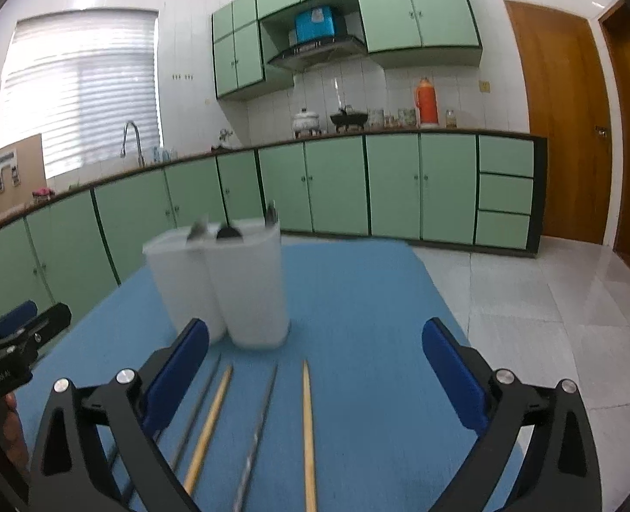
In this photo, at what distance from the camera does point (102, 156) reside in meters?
1.358

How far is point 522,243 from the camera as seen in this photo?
1297 mm

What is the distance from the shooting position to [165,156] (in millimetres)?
1799

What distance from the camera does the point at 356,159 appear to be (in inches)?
65.60

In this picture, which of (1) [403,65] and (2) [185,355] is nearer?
(2) [185,355]

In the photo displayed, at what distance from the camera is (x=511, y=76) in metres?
1.226

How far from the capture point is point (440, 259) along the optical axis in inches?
58.63

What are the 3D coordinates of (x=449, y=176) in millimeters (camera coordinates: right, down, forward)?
(806, -473, 1401)

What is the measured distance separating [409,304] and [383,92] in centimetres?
208.5

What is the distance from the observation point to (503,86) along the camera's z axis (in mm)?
1303

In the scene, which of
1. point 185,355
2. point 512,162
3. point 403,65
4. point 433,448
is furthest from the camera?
point 403,65

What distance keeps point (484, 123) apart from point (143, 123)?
263.4cm

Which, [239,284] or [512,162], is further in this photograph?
[512,162]

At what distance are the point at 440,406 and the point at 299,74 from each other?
2.650 metres

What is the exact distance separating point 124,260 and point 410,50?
2.168 metres

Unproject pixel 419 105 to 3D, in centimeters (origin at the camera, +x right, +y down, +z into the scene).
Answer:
(64.6, -92.2, 136.4)

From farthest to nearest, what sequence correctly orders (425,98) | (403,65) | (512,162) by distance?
(403,65) → (425,98) → (512,162)

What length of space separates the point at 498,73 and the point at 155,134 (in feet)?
8.942

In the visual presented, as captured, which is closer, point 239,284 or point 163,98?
point 239,284

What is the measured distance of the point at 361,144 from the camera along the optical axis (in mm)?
1601

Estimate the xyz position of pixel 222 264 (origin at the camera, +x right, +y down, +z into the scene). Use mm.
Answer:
(-85, 8, 235)

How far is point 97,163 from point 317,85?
76.48 inches

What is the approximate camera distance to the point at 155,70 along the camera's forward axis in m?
1.513
